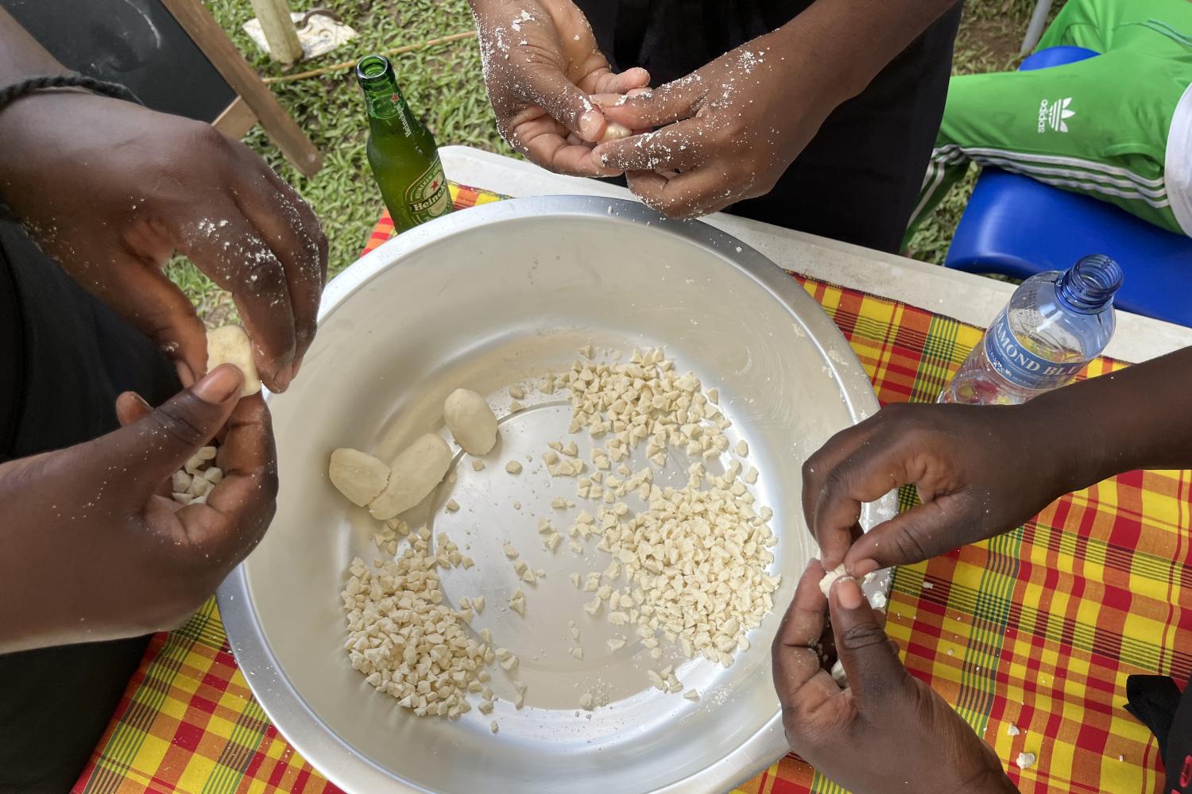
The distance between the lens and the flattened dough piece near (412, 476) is 28.1 inches.
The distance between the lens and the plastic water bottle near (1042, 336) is 25.0 inches.
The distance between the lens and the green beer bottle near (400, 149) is 29.6 inches.
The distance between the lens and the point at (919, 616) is 25.5 inches.
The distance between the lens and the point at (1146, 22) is 35.9 inches.
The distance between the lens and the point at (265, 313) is 19.8 inches.
